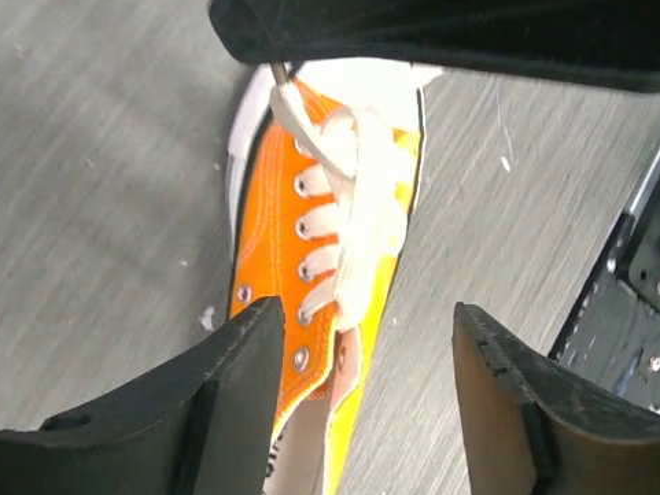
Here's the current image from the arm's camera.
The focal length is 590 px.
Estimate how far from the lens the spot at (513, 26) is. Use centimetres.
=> 8.3
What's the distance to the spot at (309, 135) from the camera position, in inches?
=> 9.0
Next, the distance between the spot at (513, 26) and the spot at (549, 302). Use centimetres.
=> 30.1
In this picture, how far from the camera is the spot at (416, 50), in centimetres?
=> 9.1
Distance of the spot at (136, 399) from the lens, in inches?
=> 3.4
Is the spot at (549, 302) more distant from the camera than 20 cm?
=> yes
